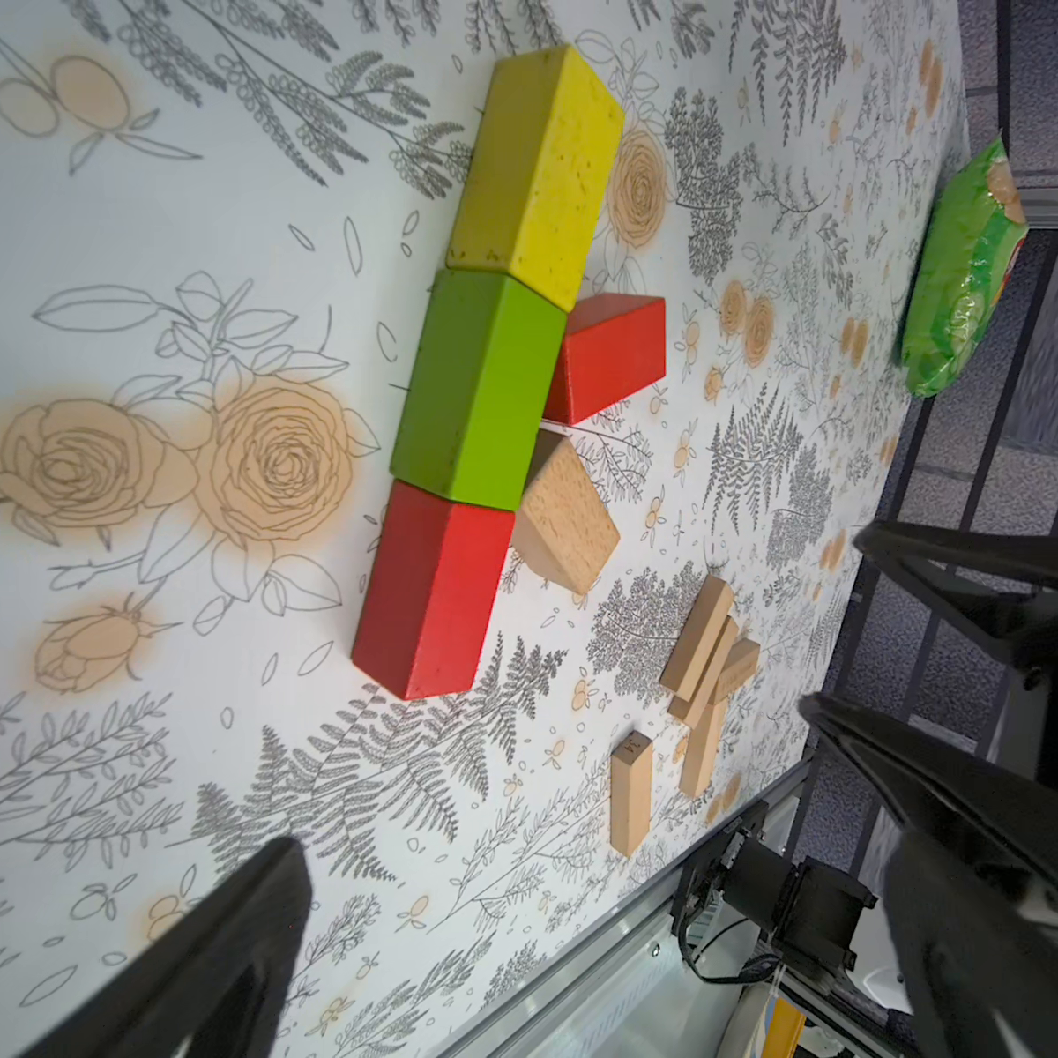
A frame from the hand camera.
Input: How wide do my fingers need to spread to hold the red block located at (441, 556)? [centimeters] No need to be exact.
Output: 4 centimeters or so.
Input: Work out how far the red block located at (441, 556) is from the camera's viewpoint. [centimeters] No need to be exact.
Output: The camera is 17 centimeters from the red block located at (441, 556).
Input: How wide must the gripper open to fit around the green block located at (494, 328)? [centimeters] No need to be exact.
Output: It measures about 4 centimeters.
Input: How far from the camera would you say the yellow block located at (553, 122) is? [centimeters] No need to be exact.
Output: 16 centimeters, roughly.
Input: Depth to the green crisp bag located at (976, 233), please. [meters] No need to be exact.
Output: That's 0.55 meters.
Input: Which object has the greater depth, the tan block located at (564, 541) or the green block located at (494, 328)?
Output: Looks like the tan block.
